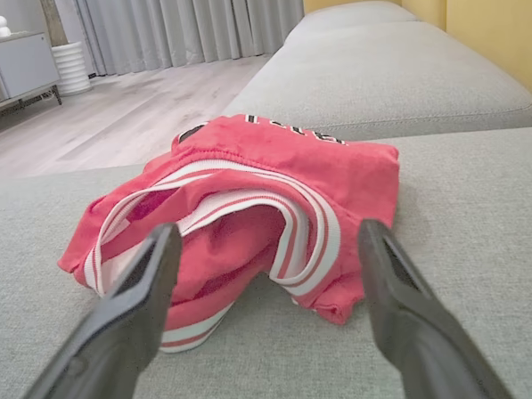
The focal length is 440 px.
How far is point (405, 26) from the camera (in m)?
1.405
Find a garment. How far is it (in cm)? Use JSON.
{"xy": [268, 190], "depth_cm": 22.3}
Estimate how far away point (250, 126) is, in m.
0.278
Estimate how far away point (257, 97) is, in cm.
85.4
